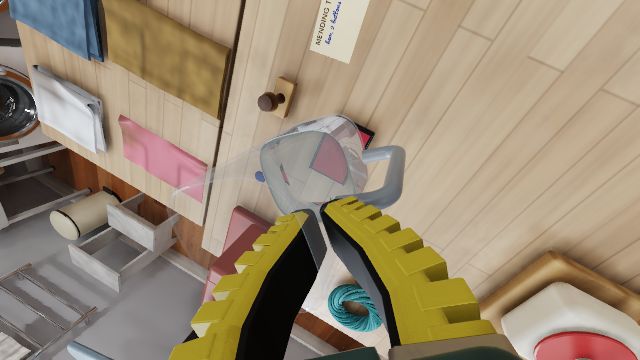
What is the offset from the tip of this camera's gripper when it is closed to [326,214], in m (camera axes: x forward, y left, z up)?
(-0.013, -0.001, 0.010)

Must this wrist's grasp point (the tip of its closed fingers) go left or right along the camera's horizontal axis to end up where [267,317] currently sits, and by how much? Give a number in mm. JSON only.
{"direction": "left", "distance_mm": 20}

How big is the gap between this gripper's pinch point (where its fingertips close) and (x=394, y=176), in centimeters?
5.6

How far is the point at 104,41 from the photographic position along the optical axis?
0.463 m

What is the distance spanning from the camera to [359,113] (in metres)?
0.369

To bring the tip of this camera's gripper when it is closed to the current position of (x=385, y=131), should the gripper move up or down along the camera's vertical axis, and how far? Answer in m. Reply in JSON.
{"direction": "up", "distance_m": 0.099}

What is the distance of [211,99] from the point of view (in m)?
0.429

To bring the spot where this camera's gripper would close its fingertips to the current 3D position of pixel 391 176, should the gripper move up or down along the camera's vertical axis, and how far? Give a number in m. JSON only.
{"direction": "up", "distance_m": 0.030}

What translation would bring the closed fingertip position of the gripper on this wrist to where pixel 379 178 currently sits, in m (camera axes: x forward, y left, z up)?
(0.264, -0.094, 0.030)

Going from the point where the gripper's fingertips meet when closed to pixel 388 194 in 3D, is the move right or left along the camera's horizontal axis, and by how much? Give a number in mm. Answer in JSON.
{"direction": "right", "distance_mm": 37}

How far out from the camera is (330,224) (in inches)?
4.63

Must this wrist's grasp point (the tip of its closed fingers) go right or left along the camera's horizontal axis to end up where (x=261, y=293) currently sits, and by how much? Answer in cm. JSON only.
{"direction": "left", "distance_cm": 2.2}

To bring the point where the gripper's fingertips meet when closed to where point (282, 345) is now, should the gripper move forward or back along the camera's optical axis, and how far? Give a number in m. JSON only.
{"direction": "back", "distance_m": 0.047}

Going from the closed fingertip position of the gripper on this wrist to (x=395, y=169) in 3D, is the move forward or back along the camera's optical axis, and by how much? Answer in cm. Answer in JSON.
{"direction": "forward", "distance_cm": 2.8}

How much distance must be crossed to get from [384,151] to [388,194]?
86 mm

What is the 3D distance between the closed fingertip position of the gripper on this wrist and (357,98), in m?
0.271

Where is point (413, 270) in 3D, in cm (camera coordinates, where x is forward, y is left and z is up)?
(7.2, -2.7, -2.6)

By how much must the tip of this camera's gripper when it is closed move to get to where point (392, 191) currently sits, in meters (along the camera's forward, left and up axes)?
(0.005, -0.039, 0.021)
